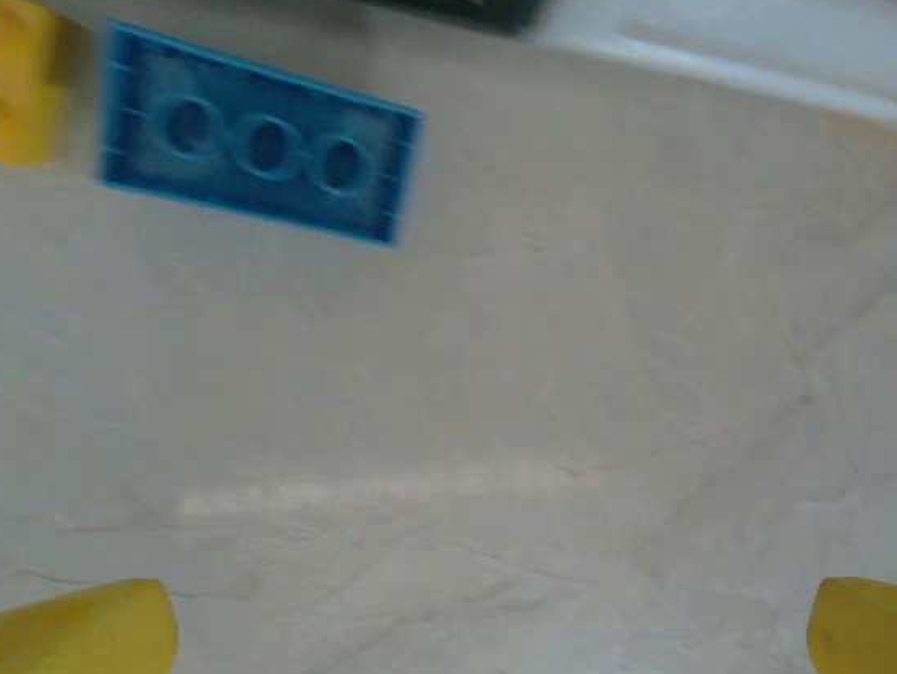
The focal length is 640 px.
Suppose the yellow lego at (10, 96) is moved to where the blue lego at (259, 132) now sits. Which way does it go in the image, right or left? right
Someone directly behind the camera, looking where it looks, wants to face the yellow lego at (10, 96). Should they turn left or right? left
